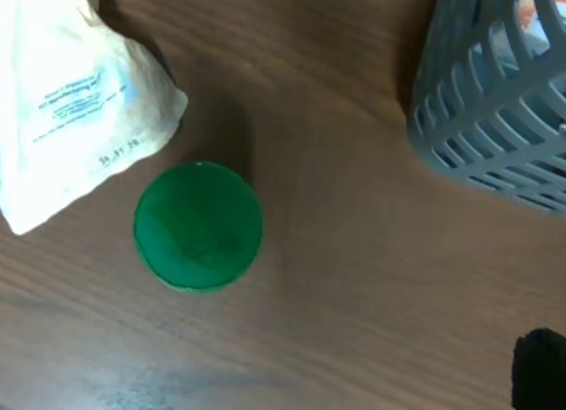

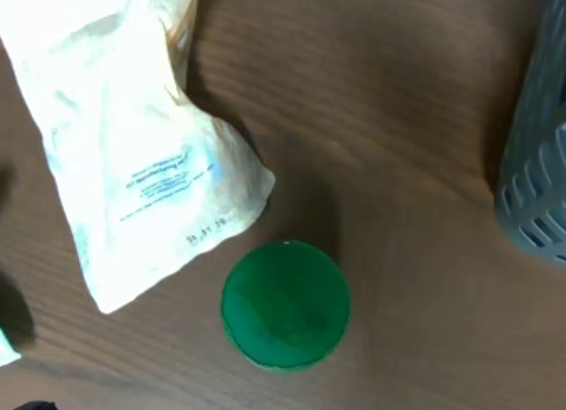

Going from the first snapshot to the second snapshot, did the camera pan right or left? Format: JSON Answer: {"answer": "left"}
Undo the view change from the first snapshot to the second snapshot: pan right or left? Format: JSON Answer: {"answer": "right"}
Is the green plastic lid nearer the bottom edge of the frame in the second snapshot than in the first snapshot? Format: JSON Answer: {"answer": "yes"}
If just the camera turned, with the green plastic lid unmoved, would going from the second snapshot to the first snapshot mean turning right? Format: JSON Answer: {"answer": "yes"}
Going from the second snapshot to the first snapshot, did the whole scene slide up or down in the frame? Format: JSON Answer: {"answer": "up"}
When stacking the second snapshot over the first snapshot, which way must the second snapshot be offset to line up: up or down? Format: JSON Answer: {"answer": "up"}
